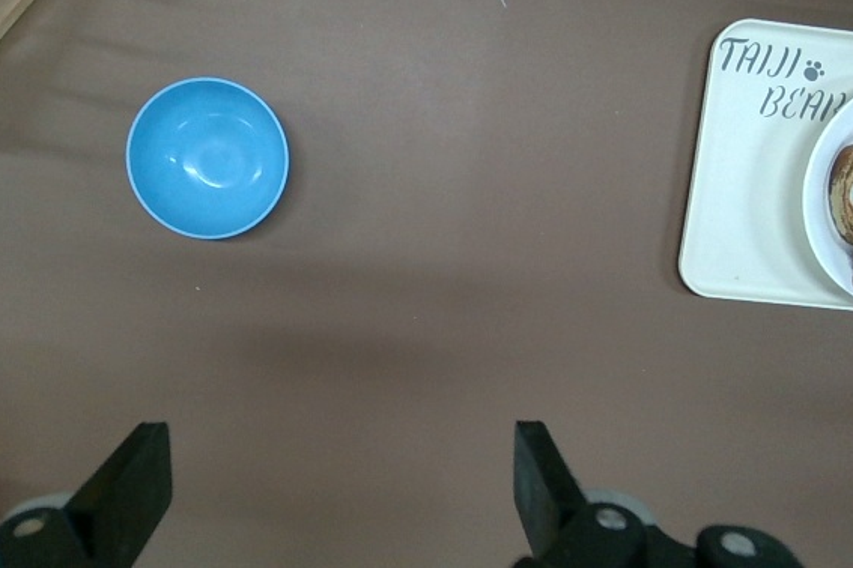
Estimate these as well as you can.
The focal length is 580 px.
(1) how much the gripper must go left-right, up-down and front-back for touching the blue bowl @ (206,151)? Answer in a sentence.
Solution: The move is 6 inches to the left, 3 inches up and 14 inches forward.
